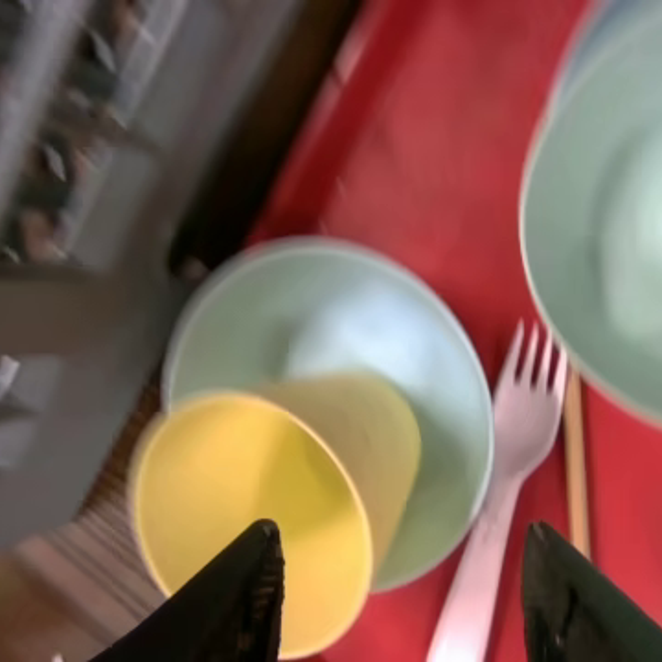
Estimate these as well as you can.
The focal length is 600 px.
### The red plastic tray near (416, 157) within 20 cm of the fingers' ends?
yes

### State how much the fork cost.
I can't tell the fork's price from a photo.

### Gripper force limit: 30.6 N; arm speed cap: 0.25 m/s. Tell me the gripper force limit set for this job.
The gripper force limit is 30.6 N.

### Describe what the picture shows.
Between two black gripper fingers, a yellow cup lies tilted over a pale green bowl, with a light-colored fork, a thin wooden stick and another pale bowl on a red surface.

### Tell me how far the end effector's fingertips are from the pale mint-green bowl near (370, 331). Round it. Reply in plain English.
Distance is 14 cm.

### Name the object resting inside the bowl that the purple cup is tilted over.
The cup is yellow, not purple; no other object is visible in the bowl.

